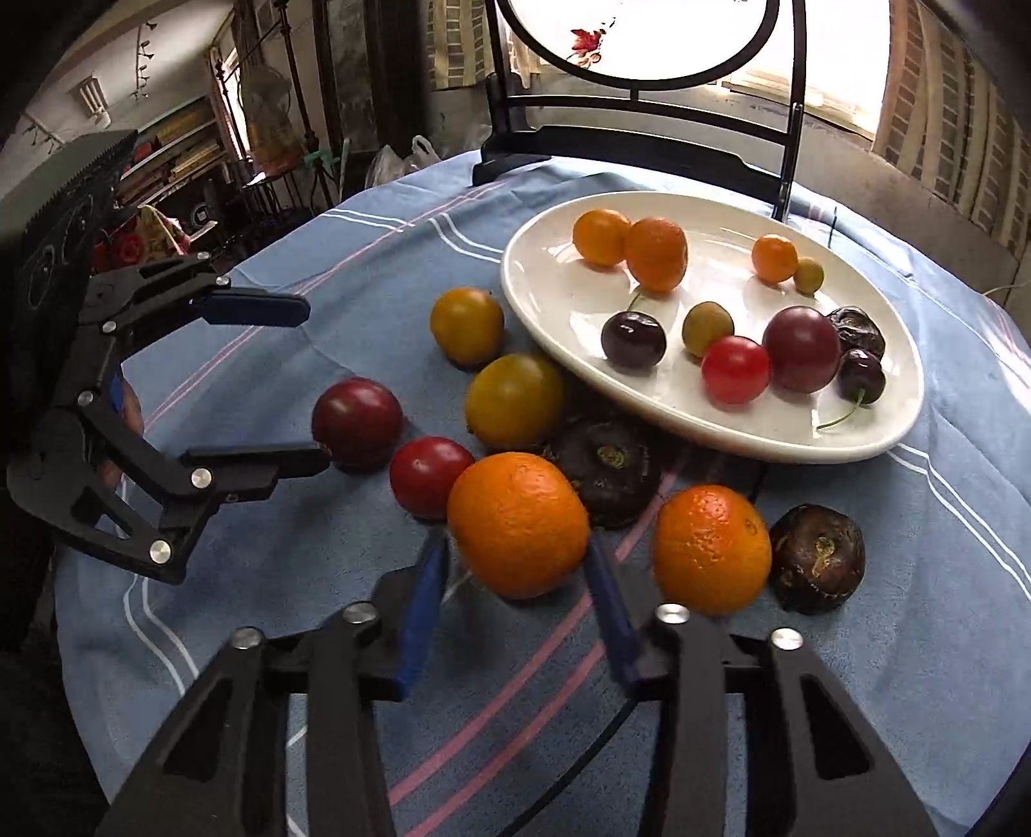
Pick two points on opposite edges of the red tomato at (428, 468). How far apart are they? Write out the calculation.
Physical span ≈ 3.0 cm
Endpoints: (407, 512), (444, 437)
Span in the image = √((444 − 407)² + (512 − 437)²) = 84 px
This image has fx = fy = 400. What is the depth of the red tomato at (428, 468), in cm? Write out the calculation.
Depth = focal length × physical span ÷ span in the image = 400 × 3.0 ÷ 84 = 14.3 cm
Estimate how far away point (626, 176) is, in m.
0.373
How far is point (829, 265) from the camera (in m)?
0.202
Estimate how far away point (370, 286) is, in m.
0.251
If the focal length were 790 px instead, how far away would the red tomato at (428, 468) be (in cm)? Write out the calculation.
Depth = focal length × physical span ÷ span in the image = 790 × 3.0 ÷ 84 = 28.2 cm
